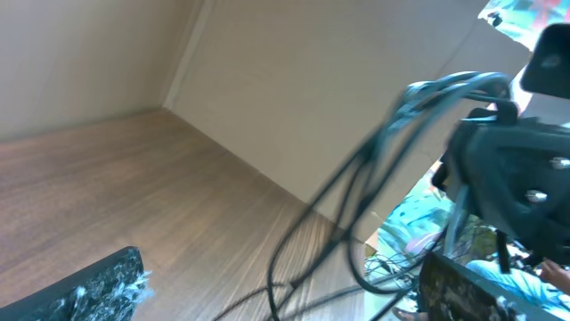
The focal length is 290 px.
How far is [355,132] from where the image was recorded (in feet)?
2.687

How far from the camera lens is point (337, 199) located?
0.900m

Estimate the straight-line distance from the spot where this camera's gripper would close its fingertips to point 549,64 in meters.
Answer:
0.210

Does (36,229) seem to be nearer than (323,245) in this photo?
Yes

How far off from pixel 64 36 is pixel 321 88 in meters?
0.585

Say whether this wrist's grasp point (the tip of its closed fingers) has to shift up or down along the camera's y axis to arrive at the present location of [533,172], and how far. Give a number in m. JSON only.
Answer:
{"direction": "up", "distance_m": 0.028}

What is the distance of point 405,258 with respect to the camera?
8.413ft

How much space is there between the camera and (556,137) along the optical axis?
0.483 ft

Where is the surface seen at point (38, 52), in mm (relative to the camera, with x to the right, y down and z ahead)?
(-437, -193, 506)

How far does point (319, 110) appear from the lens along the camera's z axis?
83.1cm

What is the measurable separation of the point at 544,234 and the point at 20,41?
0.704m

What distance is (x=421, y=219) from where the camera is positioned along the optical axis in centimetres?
242.7

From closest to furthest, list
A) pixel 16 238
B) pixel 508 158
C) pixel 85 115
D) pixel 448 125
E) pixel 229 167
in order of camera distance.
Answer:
pixel 508 158
pixel 16 238
pixel 85 115
pixel 448 125
pixel 229 167

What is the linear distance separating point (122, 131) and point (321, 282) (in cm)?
62.5

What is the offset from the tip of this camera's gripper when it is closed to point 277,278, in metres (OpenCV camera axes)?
(-0.016, 0.216, 0.518)

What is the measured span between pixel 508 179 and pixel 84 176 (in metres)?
0.660

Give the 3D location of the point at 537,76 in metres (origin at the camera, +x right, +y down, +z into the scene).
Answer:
(0.162, -0.055, 0.184)

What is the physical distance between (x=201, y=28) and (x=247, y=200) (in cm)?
52.4

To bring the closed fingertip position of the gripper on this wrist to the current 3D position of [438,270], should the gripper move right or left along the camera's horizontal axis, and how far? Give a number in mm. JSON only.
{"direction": "right", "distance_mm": 47}

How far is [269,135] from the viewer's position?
89.6cm

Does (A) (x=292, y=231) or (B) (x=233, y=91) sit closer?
(A) (x=292, y=231)

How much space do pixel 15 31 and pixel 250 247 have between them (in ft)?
1.862

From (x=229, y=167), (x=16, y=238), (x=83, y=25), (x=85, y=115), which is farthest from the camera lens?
(x=229, y=167)

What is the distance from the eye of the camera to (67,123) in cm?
64.9

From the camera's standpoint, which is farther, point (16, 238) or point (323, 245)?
point (323, 245)

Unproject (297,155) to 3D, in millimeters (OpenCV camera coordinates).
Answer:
(38, -18, 891)

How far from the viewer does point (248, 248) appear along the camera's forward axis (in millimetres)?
640
